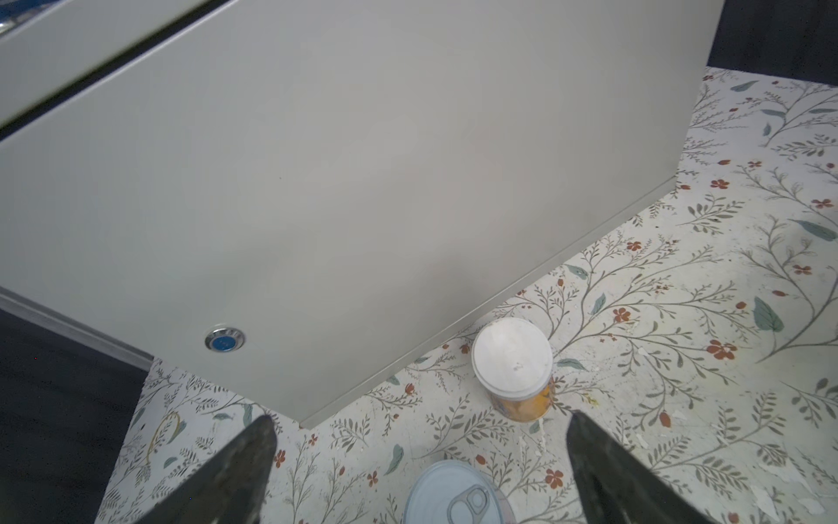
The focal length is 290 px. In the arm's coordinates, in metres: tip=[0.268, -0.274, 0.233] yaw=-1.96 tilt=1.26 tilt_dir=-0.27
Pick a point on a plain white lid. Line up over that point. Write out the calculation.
Plain white lid: at (513, 352)
Going straight down, the gripper lands at: (498, 504)
Gap right in the picture ≈ 0.033 m
Gap up in the picture ≈ 0.093 m
Picture right, in the arm's axes = (cos(yaw), sin(yaw)) = (cos(-1.96), sin(-1.96)) = (-0.379, -0.925)
Picture up, in the arm's axes = (-sin(yaw), cos(yaw)) = (0.925, -0.379)
Move = gap right × picture right + gap up × picture up = 0.033 × (-0.379, -0.925) + 0.093 × (0.925, -0.379) = (0.074, -0.066) m
Target = tip + move = (0.268, -0.274) + (0.074, -0.066) = (0.342, -0.340) m
Length of the move = √(0.074² + (-0.066)²) = 0.099 m
Already lined up (within 0.02 m)? 0.099 ≥ 0.02, so no
